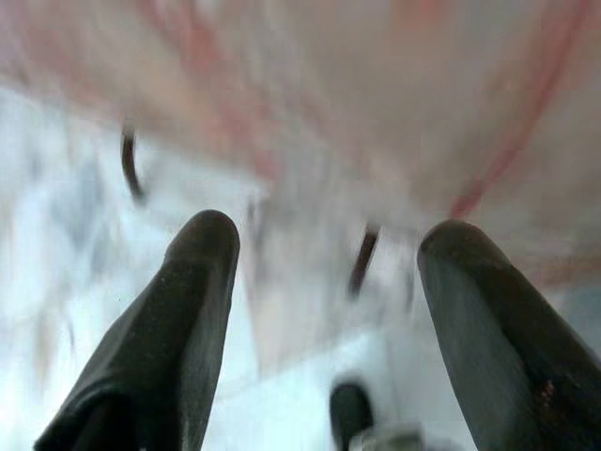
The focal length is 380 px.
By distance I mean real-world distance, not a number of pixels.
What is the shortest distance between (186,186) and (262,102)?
53.2 cm

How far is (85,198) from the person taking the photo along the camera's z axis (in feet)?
2.606

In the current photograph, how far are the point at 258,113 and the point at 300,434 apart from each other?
548 mm

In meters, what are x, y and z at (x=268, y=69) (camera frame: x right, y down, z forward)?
(-0.028, -0.105, 0.260)

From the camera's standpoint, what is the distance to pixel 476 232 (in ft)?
0.308

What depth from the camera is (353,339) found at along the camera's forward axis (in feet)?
2.206

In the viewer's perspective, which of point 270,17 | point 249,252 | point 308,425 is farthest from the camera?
point 249,252

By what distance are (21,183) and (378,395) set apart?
2.790 ft

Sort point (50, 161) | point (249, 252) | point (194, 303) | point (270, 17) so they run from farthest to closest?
point (50, 161)
point (249, 252)
point (270, 17)
point (194, 303)

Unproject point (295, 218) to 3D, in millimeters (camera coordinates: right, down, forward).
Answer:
(-26, -8, 743)

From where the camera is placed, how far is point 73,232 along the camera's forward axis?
77.3 centimetres

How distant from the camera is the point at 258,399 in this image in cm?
65.4

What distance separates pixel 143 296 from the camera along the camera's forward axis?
2.57 inches

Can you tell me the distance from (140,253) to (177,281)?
2.455 ft

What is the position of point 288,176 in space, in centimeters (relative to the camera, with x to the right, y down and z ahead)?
(-2.2, -5.1, 41.8)

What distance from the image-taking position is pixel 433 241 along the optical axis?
99 mm

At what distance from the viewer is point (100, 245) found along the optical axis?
0.760m

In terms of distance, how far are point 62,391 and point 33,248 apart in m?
0.291

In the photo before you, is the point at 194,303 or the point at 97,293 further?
the point at 97,293

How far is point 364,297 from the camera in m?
0.692

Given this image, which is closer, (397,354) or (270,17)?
(270,17)

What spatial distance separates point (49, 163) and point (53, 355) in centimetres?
40.9
